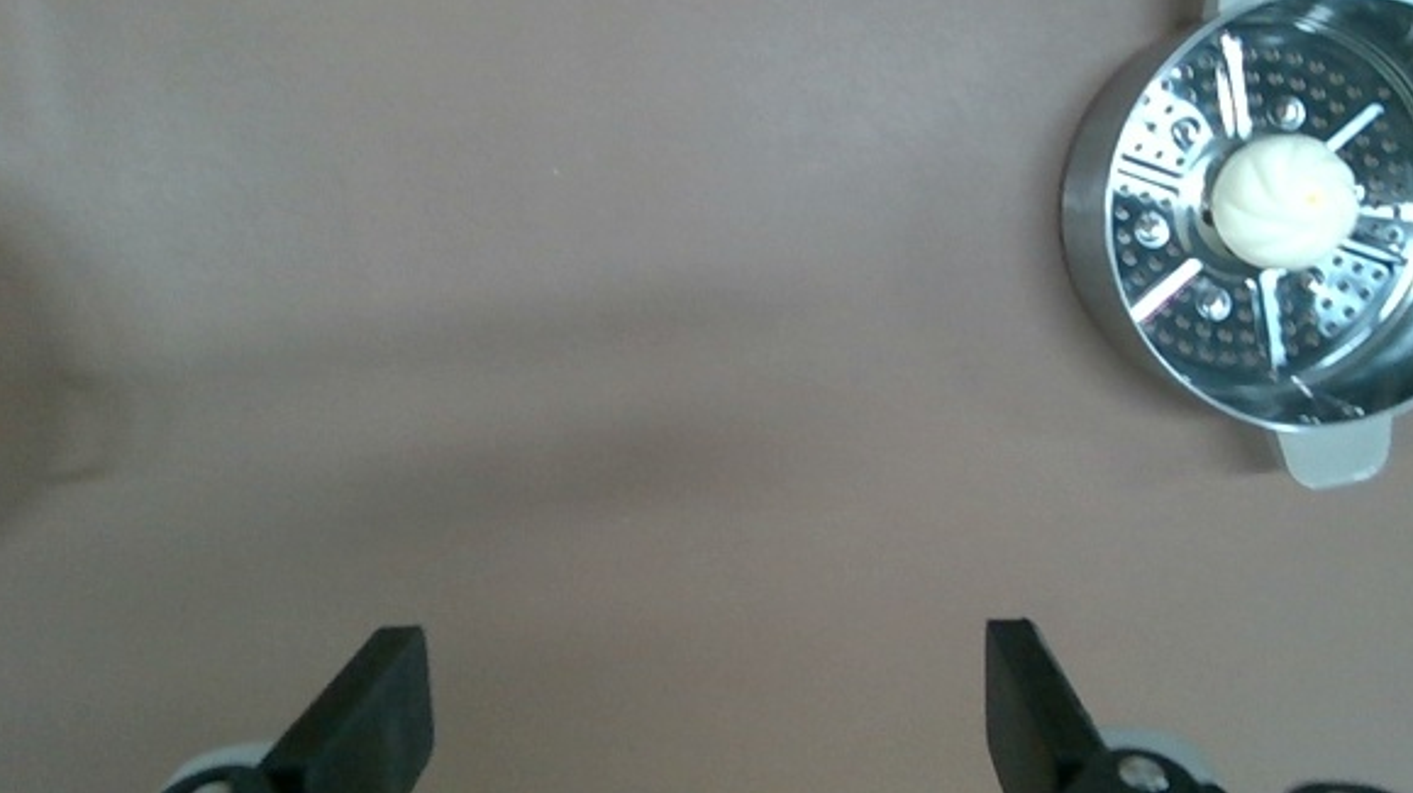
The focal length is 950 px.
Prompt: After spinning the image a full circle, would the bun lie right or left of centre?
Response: right

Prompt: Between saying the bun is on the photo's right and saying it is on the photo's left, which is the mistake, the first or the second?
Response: the second

